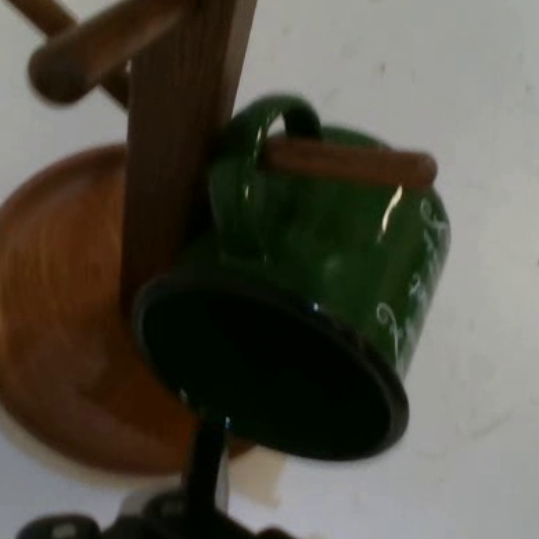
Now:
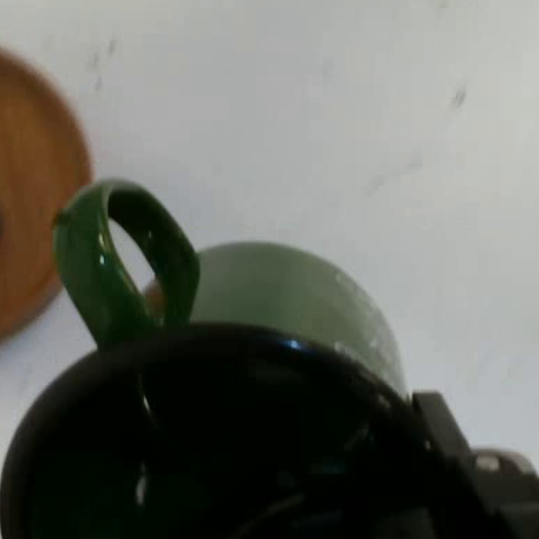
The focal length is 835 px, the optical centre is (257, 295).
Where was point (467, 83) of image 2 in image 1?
out of view
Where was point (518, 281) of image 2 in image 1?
out of view
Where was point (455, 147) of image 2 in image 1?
out of view
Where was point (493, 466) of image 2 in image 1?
on the gripper
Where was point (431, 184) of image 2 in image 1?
out of view
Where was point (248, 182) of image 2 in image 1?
[458, 356]
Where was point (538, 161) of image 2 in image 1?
out of view
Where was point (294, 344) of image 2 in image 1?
moved
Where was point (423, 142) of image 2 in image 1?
out of view
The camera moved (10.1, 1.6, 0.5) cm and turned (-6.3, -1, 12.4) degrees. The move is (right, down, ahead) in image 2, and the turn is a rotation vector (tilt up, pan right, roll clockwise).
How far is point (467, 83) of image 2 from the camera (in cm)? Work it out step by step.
Same point in image 1: out of view, so can't triangulate
Depth by eye ≈ 39.6 cm
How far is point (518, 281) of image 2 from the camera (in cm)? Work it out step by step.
Same point in image 1: out of view, so can't triangulate
Depth by eye ≈ 36.2 cm
